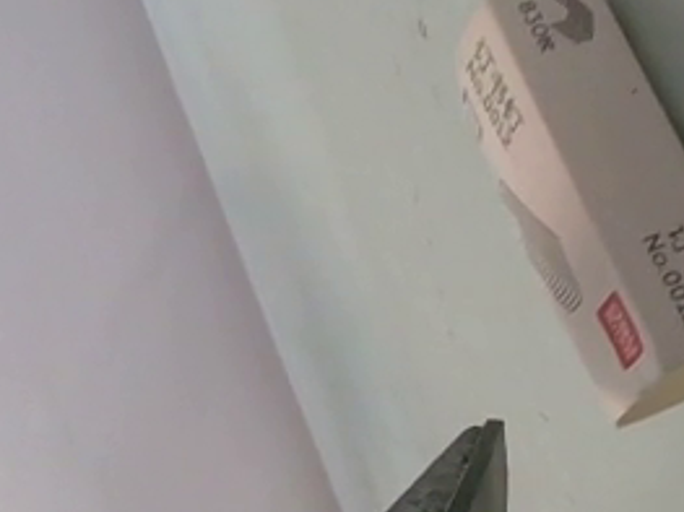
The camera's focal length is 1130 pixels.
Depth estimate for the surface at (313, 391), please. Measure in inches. 26.3
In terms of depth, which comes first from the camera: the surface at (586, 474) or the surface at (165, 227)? surface at (586, 474)
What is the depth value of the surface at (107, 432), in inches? 32.6
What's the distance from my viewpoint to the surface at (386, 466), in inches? 20.0
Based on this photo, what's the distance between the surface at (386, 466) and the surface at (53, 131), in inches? 15.6
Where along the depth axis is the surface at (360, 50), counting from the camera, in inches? 11.0
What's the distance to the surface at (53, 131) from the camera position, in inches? 31.6
